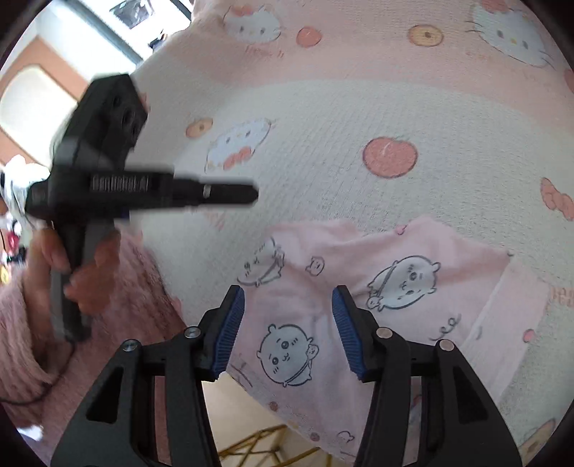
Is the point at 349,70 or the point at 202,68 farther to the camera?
the point at 202,68

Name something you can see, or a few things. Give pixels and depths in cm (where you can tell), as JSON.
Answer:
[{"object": "fuzzy pink sleeve", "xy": [132, 310]}, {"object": "cat-and-peach printed tablecloth", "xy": [359, 119], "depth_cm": 18.8}, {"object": "small pink garment", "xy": [413, 248], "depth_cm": 11.3}]

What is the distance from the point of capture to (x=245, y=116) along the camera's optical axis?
0.974 feet

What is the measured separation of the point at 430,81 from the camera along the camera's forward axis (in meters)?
0.167

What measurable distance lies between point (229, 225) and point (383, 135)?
163 mm

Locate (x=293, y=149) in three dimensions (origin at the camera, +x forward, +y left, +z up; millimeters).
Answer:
(208, -8, 87)

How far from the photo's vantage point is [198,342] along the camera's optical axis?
0.234 feet

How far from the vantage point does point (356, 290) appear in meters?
0.119

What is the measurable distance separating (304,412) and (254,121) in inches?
12.76

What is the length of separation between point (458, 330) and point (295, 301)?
0.327 ft

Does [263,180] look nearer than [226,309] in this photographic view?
No

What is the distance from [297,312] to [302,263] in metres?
0.032

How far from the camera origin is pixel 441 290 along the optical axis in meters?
0.096

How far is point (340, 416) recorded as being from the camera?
0.090 metres

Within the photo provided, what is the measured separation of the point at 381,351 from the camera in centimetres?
6.7

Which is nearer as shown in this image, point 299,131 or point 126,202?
point 126,202

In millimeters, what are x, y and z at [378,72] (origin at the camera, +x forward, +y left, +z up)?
(212, -123, 217)

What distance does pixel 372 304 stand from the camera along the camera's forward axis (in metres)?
0.112
